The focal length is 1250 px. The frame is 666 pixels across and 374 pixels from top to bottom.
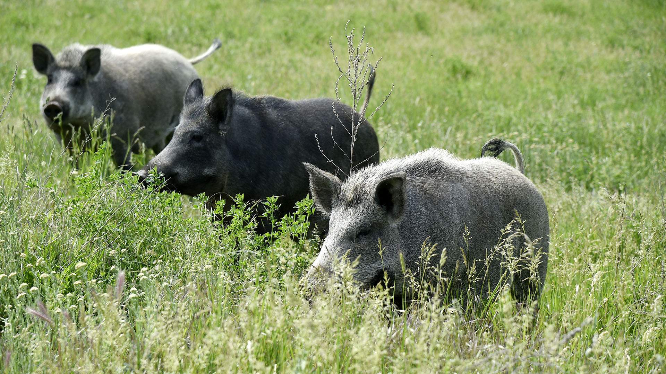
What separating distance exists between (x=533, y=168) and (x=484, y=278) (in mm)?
8020

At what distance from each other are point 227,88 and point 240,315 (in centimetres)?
437

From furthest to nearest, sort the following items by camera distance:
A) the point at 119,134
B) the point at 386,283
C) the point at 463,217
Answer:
the point at 119,134 → the point at 463,217 → the point at 386,283

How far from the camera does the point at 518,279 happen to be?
8.41 m

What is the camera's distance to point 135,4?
1236 inches

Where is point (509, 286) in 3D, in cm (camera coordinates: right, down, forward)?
(90, 51, 640)

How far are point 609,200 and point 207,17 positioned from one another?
747 inches

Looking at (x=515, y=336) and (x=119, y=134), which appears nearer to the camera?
(x=515, y=336)

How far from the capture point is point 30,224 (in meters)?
7.86

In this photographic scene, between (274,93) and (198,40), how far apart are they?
24.0 ft

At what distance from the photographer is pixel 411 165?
8.16 metres

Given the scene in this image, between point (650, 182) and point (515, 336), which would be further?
point (650, 182)

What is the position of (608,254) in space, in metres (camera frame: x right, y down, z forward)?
(1.97, 0.48, 8.91)

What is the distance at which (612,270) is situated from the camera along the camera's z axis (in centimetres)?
927

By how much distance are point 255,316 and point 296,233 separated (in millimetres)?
1885

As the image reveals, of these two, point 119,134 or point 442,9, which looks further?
point 442,9

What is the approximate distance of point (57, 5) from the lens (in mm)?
30047

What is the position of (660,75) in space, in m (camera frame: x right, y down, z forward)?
(6.38, -2.17, 24.22)

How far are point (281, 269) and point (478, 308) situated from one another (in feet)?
4.13

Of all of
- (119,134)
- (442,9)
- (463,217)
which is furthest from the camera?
(442,9)

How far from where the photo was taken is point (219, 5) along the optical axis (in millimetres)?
31406

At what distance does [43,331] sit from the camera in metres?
5.75

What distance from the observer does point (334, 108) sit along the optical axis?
10539 millimetres
